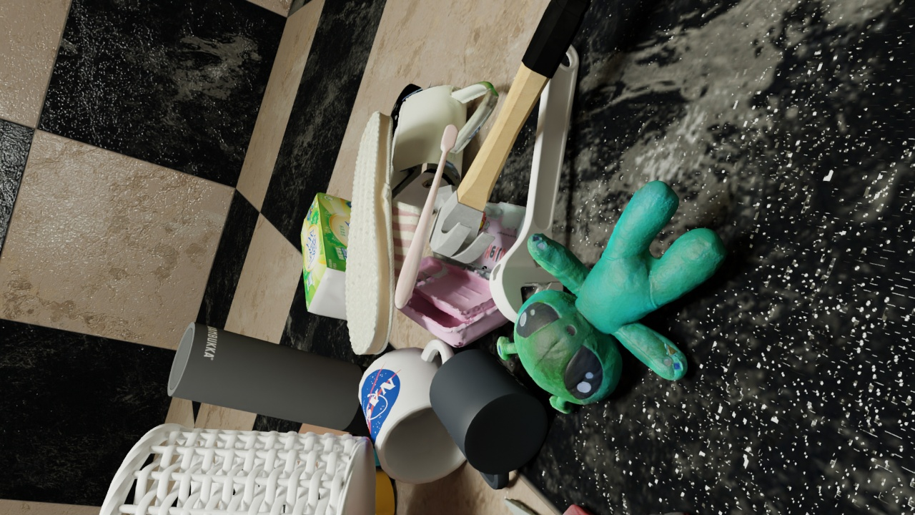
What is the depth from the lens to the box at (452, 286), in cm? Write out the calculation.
Edge pixels: (504, 202), (447, 343)
Actual size across the view: about 15.4 cm
Size in pixels = sqrt((504 - 447)^2 + (343 - 202)^2) = 152 px
Focal length: about 660 px
Depth = focal length * actual size / size in pixels = 660 * 15.4 / 152 = 66.9 cm
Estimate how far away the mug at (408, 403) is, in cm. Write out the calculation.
Edge pixels: (411, 347), (411, 484)
Actual size across the view: about 12.7 cm
Size in pixels = 484 - 347 = 137 px
Depth = focal length * actual size / size in pixels = 660 * 12.7 / 137 = 61.2 cm
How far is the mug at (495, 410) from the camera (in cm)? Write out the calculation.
Edge pixels: (440, 367), (531, 459)
Actual size across the view: about 10.6 cm
Size in pixels = sqrt((531 - 440)^2 + (459 - 367)^2) = 129 px
Depth = focal length * actual size / size in pixels = 660 * 10.6 / 129 = 54.2 cm
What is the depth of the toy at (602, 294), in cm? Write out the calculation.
Edge pixels: (661, 182), (561, 412)
Actual size across the view: about 17.0 cm
Size in pixels = sqrt((661 - 561)^2 + (412 - 182)^2) = 251 px
Depth = focal length * actual size / size in pixels = 660 * 17.0 / 251 = 44.7 cm
